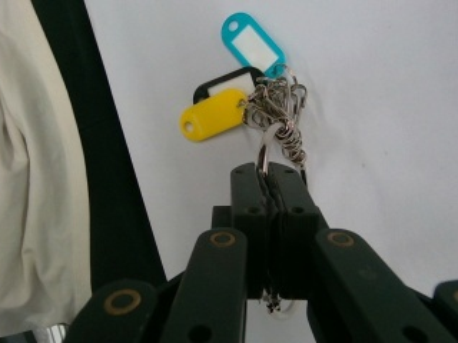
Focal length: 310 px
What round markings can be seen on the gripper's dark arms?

The arms have brownish, bronze-coloured rings on them.

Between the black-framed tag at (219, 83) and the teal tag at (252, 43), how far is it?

3.0 centimeters

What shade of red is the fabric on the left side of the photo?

It isn't red; it's cream.

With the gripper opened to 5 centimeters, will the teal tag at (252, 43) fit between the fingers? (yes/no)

yes

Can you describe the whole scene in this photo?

A black robotic gripper holds a metal ring attached to a bunch of silver chains and rings with colourful plastic tags. The tags rest on a plain white surface. On the left are a dark strip and some cream-coloured fabric.

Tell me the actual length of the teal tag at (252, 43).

4.6 centimeters

